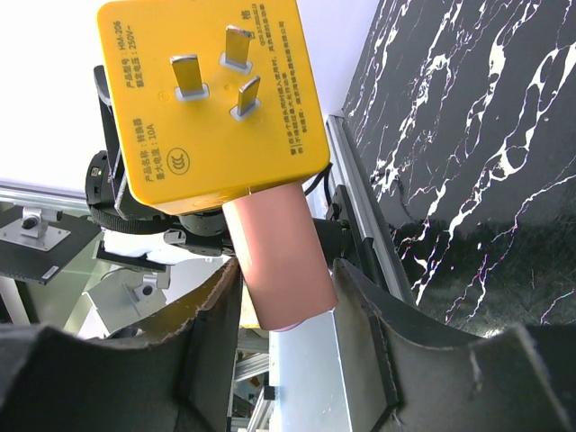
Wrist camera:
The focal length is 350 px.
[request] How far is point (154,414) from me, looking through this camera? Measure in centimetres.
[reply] About 6.1 centimetres
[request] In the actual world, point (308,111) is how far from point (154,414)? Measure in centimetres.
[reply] About 8.4 centimetres
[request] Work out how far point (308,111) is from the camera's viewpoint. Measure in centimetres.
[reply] About 10.4 centimetres
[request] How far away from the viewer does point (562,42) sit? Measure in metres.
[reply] About 0.191 metres
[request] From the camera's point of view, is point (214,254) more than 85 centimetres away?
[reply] Nope
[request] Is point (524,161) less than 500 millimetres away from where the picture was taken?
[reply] Yep
